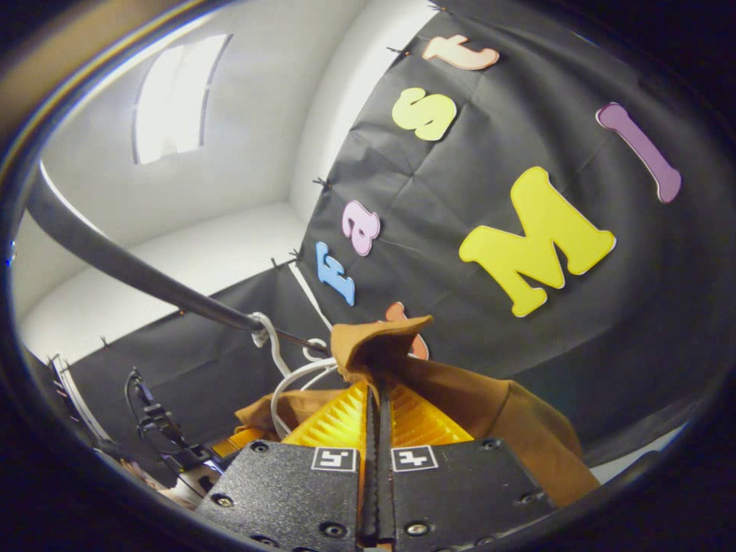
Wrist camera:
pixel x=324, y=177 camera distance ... 116.8 cm
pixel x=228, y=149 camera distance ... 150.6 cm
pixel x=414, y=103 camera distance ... 61.9 cm
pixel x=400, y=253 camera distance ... 82.4 cm
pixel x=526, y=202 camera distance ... 45.8 cm
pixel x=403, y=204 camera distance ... 78.0 cm
